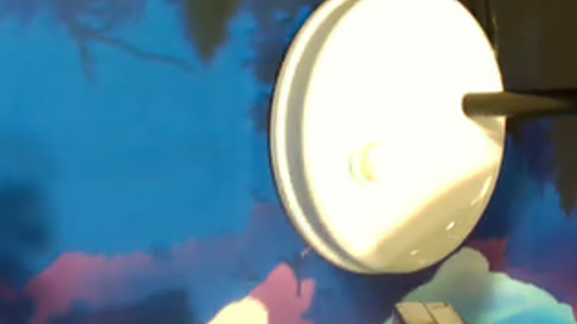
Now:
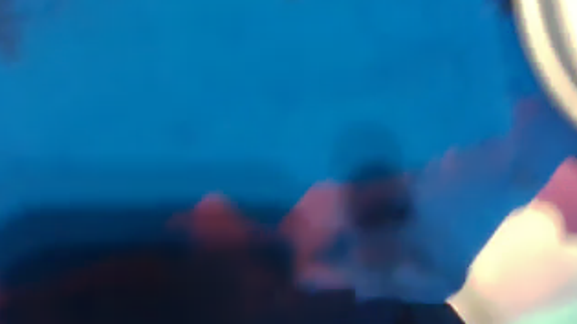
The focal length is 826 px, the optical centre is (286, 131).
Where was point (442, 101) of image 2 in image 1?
[195, 196]
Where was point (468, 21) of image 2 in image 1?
[229, 131]
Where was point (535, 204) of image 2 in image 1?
[252, 295]
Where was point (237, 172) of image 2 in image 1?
[1, 231]
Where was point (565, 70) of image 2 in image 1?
[298, 188]
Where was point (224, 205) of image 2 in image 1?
out of view
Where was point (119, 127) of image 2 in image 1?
out of view
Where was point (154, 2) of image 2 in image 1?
out of view
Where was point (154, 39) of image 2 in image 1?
out of view
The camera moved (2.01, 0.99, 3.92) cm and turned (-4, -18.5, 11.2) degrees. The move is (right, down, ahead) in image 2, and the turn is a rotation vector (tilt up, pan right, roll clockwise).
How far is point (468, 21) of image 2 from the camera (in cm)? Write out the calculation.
Same point in image 1: (229, 131)
Lens distortion: small
Corrected for the turn = (229, 131) rotated by (4, 18.5, -11.2) degrees = (494, 57)
Shift in y = 57 - 21 = 36 px
Pixels from centre = 57 - 131 = -74 px
Depth = (focal length · move down - pixels from centre · move ahead) / shift = (826 · 0.99 - (-74) · 3.92) / 36 = (817.74 - (-290.08)) / 36 = 1107.82 / 36 = 30.8 cm
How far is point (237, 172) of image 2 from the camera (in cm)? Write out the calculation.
Same point in image 1: (1, 231)
Lens distortion: small
Corrected for the turn = (1, 231) rotated by (4, 18.5, -11.2) degrees = (295, 194)
Shift in x = 295 - 237 = 58 px
Pixels from centre = 295 - 286 = 9 px
Depth = (focal length · move right - pixels from centre · move ahead) / shift = (826 · 2.01 - 9 · 3.92) / 58 = (1660.26 - 35.28) / 58 = 1624.98 / 58 = 28.0 cm
